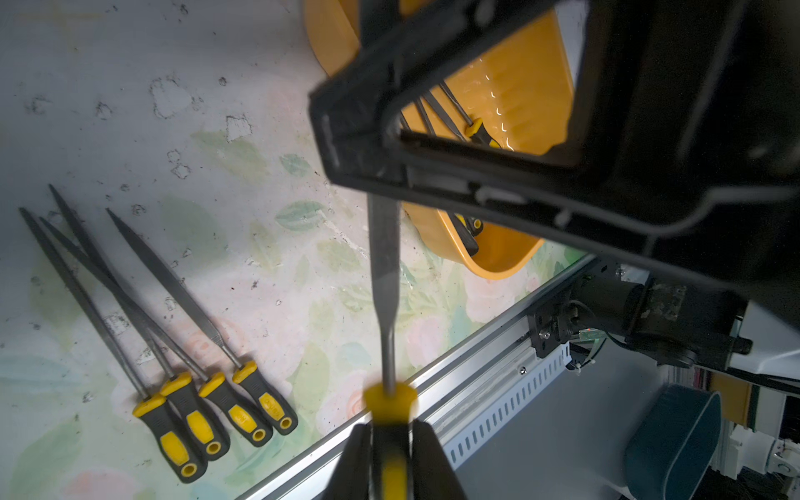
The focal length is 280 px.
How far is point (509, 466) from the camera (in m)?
0.370
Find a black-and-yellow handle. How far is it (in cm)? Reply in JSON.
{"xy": [246, 419], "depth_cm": 19.3}
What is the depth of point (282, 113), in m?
0.188
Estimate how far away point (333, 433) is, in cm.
24.0
